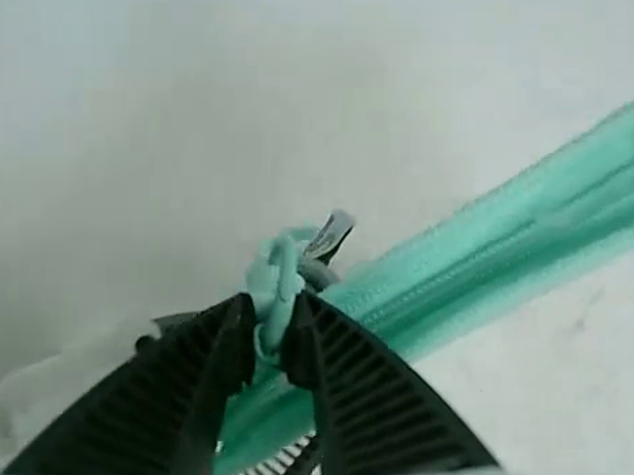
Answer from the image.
Is the separation between the spot at pixel (284, 88) and the camera under 600 mm? Return a boolean. Answer: True
Say the depth of the spot at pixel (390, 243). Answer: The depth is 327 mm.
What is the distance between the spot at pixel (61, 87) and the spot at pixel (504, 167), measured point to point? Answer: Just about 252 mm.
How far away does the spot at pixel (504, 167) sit from the point where this was shot? Answer: It's roughly 334 mm from the lens.
How far does the spot at pixel (61, 87) lie from the point of view of this shot? Answer: The camera is 344 mm from the spot at pixel (61, 87).
I want to know how far the spot at pixel (135, 15) is from the camera. Answer: Maybe 352 mm.
I need the actual distance from the spot at pixel (135, 15) to the spot at pixel (497, 105), not the on-screen one. Answer: About 214 mm, straight-line.
Quick one: depth of the spot at pixel (497, 105)? Answer: I'd say 340 mm.
